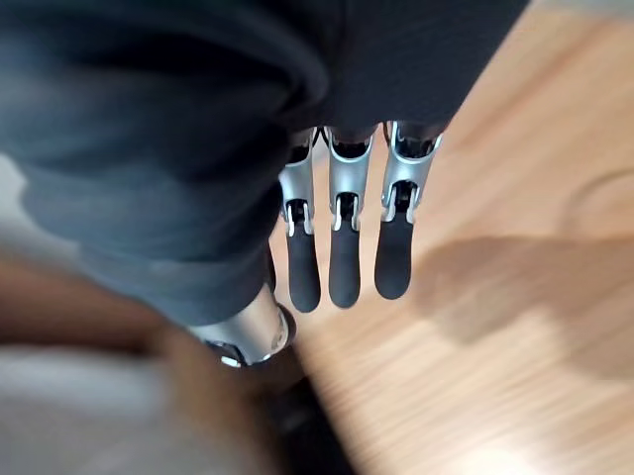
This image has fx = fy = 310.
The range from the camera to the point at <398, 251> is 14 centimeters.
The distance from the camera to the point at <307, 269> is 16 centimeters.
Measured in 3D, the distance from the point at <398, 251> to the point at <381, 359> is 24 centimeters.
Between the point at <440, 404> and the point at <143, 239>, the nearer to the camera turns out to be the point at <143, 239>.
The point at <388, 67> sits 6 centimeters from the camera.
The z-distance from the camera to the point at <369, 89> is 7 centimeters.
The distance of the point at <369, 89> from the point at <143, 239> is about 6 centimeters.
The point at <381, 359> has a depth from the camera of 34 centimeters.
